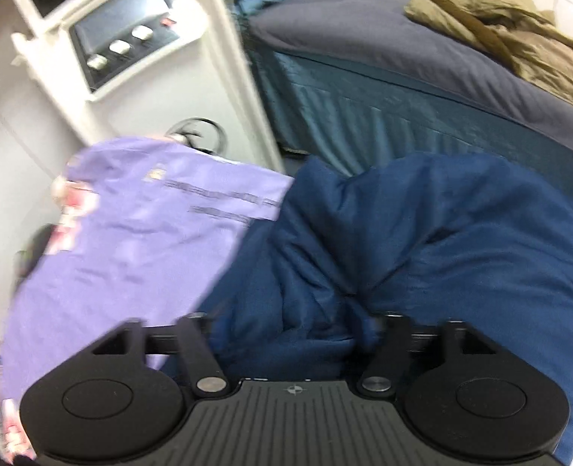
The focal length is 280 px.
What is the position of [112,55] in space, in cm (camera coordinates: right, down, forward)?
(-30.1, -30.2, 33.7)

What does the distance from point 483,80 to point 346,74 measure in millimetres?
382

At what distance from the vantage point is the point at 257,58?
83.5cm

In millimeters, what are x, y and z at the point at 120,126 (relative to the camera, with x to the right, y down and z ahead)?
(-304, -193, 416)

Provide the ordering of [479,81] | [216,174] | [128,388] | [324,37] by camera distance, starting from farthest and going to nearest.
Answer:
[324,37] > [479,81] > [216,174] > [128,388]

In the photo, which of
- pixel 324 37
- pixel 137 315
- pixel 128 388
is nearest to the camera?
pixel 128 388

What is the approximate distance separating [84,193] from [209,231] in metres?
0.274

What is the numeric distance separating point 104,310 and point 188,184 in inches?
7.35

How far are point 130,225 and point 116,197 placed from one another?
0.244ft

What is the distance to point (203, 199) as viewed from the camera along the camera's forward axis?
310 millimetres

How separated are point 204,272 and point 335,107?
737 millimetres

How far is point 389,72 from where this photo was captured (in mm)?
579

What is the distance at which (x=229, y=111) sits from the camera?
510mm

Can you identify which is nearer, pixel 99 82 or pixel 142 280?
pixel 142 280

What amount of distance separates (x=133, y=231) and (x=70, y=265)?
12.9 centimetres

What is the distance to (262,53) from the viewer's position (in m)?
0.805

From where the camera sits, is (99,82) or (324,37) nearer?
(99,82)

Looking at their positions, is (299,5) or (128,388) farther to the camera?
(299,5)

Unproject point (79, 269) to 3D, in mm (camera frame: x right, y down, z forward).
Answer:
(-284, 50, 304)

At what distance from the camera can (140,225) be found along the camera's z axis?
0.314m

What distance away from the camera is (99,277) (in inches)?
11.45

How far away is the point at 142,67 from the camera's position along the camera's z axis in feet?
1.196

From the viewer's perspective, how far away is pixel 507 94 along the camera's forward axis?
1.278 feet
